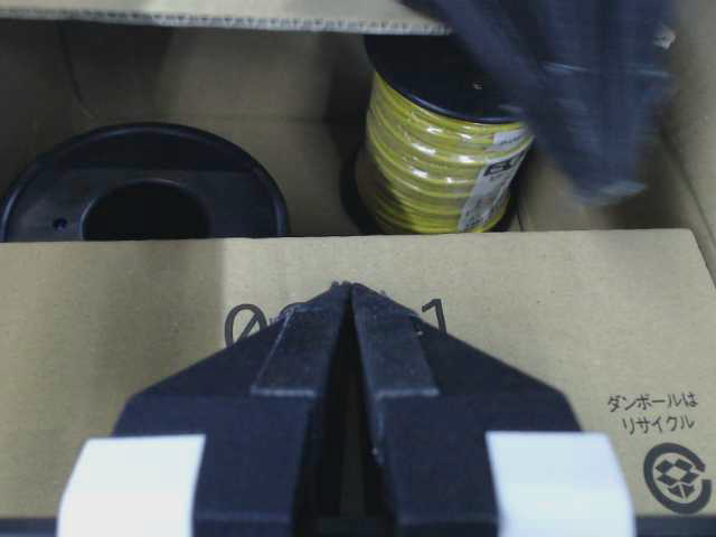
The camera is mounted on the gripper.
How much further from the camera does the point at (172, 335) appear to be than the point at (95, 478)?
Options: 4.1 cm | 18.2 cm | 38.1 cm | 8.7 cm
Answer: 8.7 cm
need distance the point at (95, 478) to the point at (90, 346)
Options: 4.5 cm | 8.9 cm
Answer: 8.9 cm
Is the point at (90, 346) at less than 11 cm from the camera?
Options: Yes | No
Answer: No
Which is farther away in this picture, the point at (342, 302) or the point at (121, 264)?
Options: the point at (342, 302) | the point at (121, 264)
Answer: the point at (121, 264)
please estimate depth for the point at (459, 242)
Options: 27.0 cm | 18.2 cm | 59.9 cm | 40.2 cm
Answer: 18.2 cm
